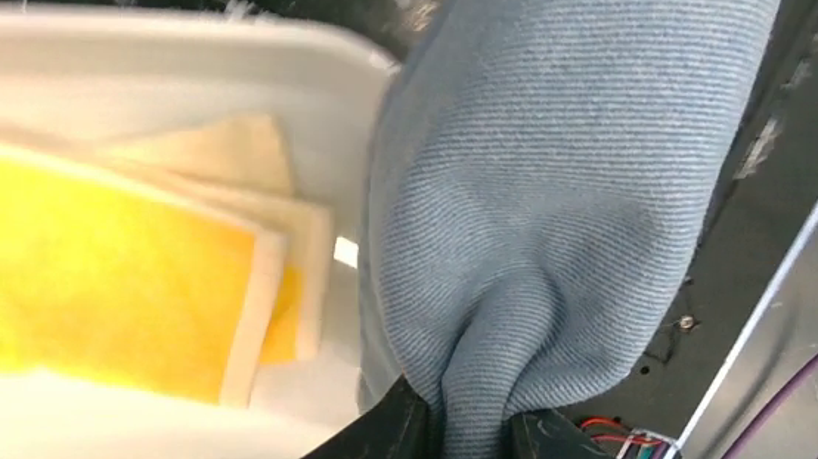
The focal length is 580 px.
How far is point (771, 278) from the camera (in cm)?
38.2
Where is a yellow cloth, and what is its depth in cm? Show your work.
Position in the image: (136, 288)
Endpoints: (115, 383), (145, 188)
Apparent size = sqrt((145 - 115)**2 + (383 - 188)**2) = 197 px
Physical size ~ 11.3 cm
Distance = focal length * physical size / apparent size = 580 * 11.3 / 197 = 33.3 cm
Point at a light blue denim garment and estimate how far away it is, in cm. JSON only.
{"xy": [555, 130], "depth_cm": 9.6}
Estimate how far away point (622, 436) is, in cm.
40.5
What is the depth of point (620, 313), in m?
0.10
